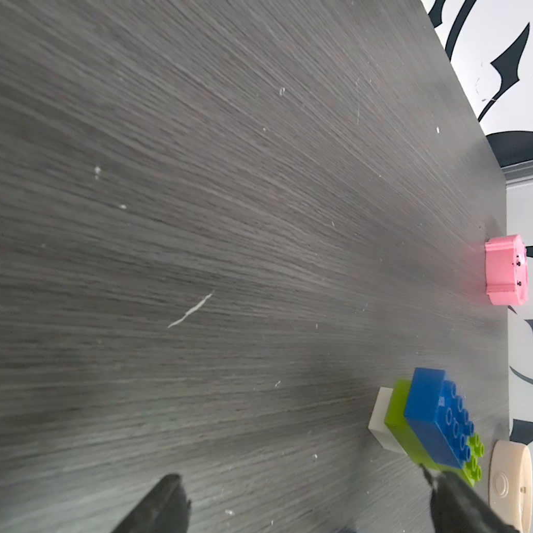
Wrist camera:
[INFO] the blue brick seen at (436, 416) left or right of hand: Right
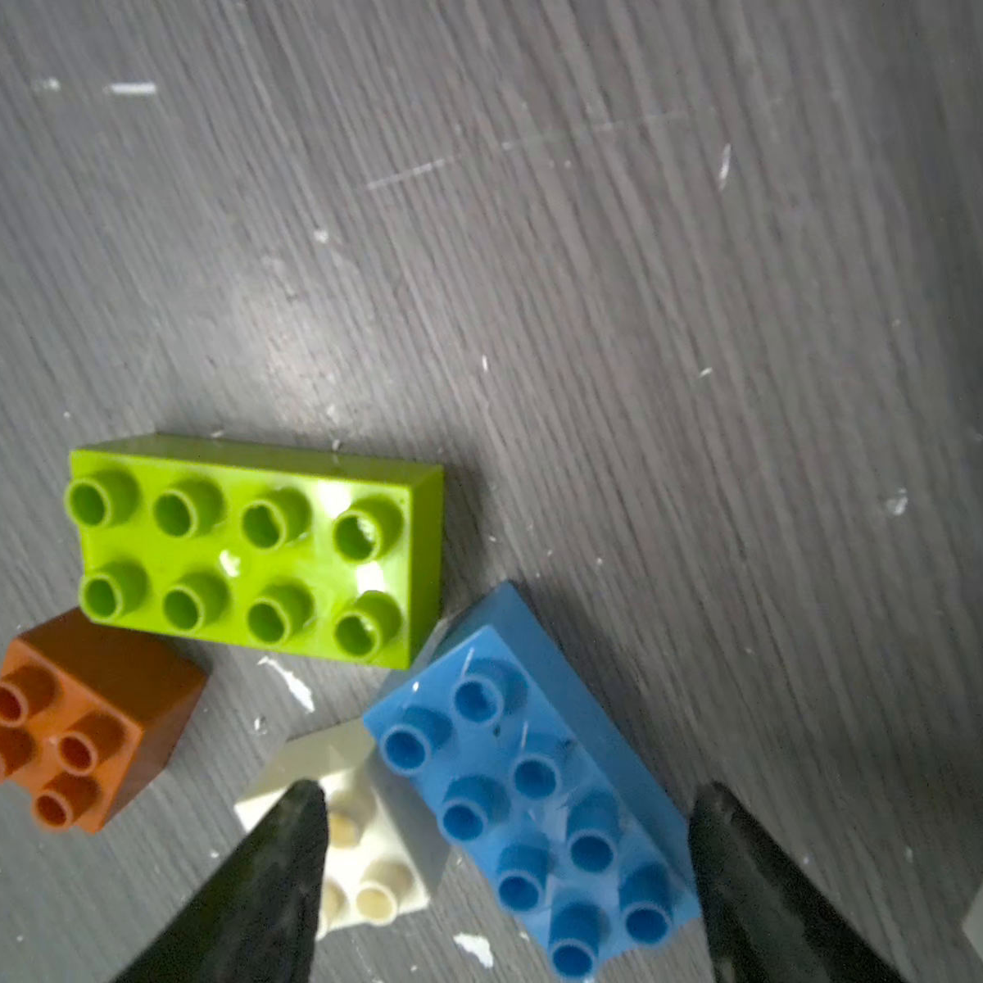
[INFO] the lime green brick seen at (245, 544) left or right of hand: Left
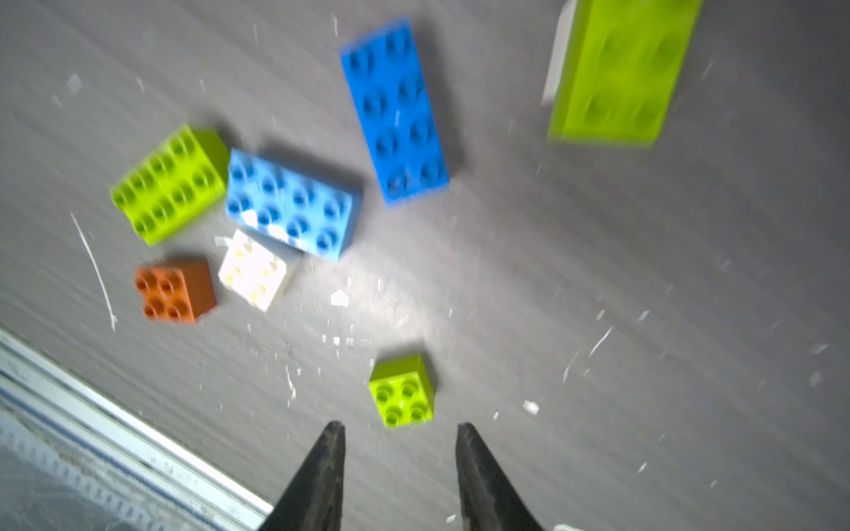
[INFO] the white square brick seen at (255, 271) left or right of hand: Left
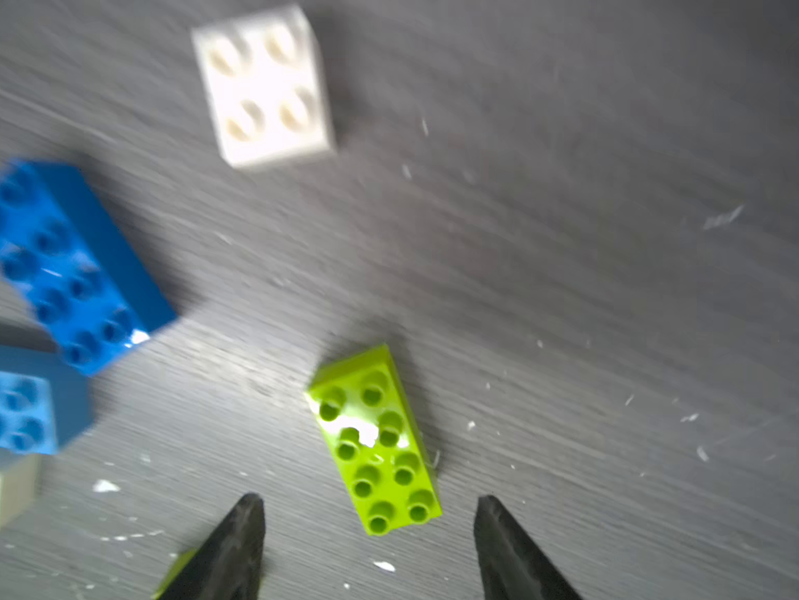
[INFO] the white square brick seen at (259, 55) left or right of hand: Left
